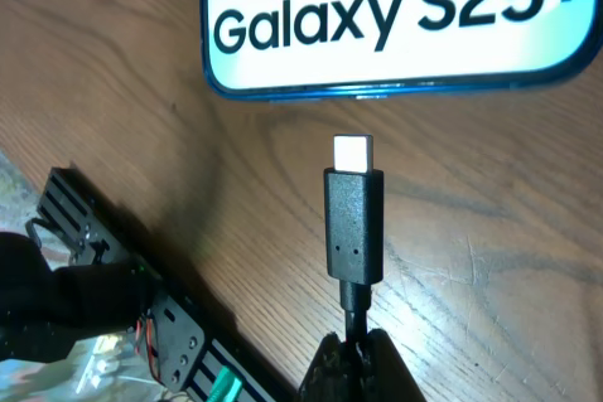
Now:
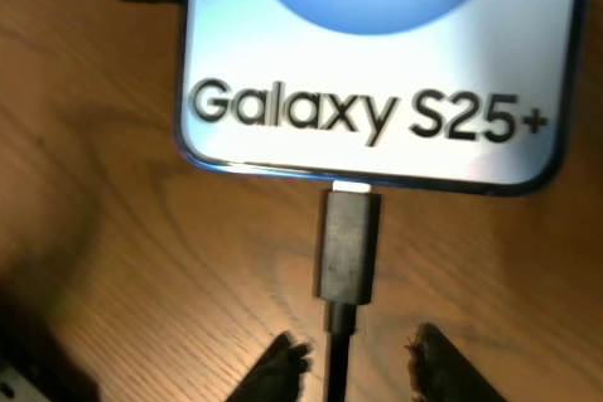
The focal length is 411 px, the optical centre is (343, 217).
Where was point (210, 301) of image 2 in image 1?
[318, 243]
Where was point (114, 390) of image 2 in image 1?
[246, 319]
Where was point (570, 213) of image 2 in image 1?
out of view
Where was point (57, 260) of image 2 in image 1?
[195, 210]
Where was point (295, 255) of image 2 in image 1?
[399, 196]
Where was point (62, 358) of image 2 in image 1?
[206, 292]
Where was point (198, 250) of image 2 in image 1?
[305, 195]
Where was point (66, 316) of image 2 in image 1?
[206, 257]
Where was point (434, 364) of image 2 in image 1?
on the gripper
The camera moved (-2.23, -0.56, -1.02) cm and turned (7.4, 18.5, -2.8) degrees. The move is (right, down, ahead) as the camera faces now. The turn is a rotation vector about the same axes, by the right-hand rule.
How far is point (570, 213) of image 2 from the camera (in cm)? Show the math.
Match in image 1: out of view, so can't triangulate
Estimated depth: about 27.1 cm
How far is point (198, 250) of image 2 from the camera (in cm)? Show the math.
Match in image 1: (305, 195)
Lens distortion: small
Without the rotation = (305, 195) rotated by (-7.4, -18.5, 2.8) degrees = (162, 244)
Parallax in x = 162 - 198 = -36 px
Pixels from centre = 162 - 343 = -181 px
Depth = (focal length * move right - pixels from centre * move ahead) / parallax = (411 * (-2.23) - (-181) * (-1.02)) / (-36) = (-916.53 - 184.62) / (-36) = -1101.15 / (-36) = 30.6 cm
